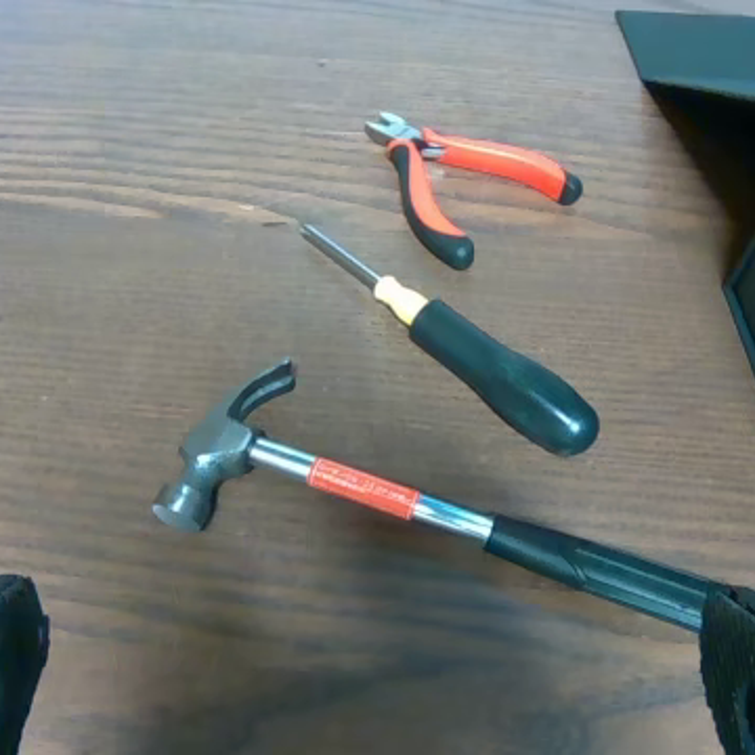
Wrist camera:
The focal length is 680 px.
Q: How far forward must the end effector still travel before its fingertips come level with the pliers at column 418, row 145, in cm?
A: 26.8
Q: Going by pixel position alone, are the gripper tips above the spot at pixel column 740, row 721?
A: Yes
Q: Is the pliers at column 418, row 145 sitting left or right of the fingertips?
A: right
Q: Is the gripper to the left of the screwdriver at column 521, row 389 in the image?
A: Yes
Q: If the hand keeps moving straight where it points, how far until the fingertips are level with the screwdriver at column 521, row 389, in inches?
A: 5.3
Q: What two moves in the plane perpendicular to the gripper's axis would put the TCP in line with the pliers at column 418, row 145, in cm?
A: right: 1.9 / up: 3.0
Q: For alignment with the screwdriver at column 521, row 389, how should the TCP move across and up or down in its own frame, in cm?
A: right: 4.9 / down: 3.3
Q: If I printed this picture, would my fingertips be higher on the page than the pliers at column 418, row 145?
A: No
